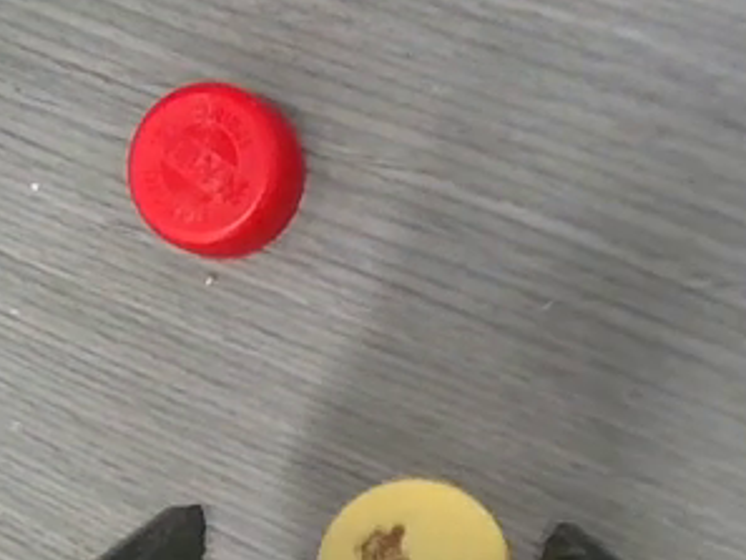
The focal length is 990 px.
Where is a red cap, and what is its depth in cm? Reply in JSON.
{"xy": [217, 161], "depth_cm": 17.8}
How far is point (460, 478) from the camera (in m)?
0.183
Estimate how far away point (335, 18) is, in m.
0.183
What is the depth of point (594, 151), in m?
0.175
